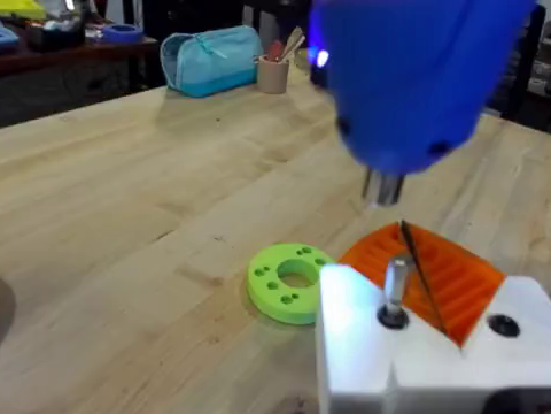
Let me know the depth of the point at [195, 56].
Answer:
Measured from the camera, the point at [195, 56] is 71.6 centimeters away.
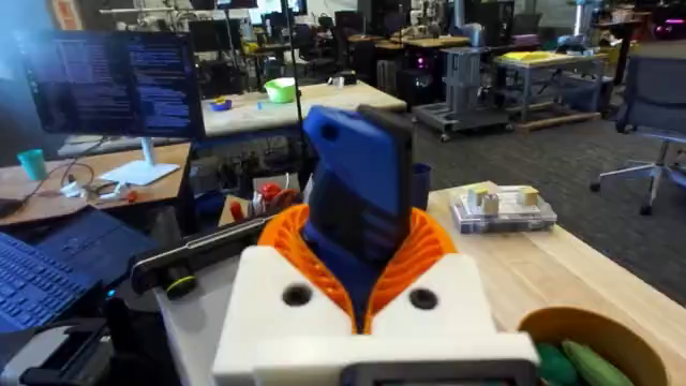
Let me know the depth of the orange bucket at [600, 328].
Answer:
Measured from the camera, the orange bucket at [600, 328] is 48.6 centimeters away.
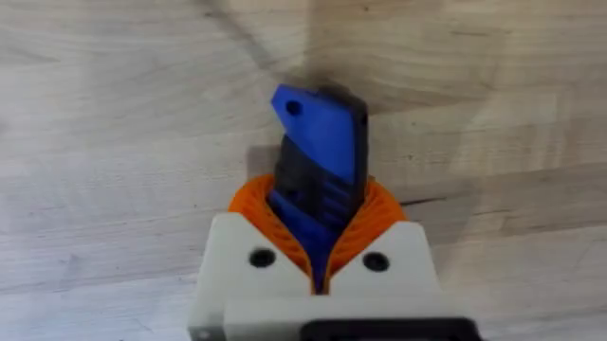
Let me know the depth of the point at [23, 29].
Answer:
Measured from the camera, the point at [23, 29] is 16.0 centimeters away.
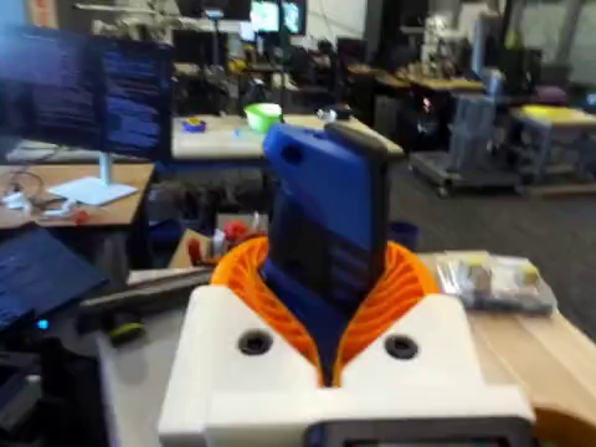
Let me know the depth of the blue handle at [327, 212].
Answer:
Measured from the camera, the blue handle at [327, 212] is 16.1 centimeters away.
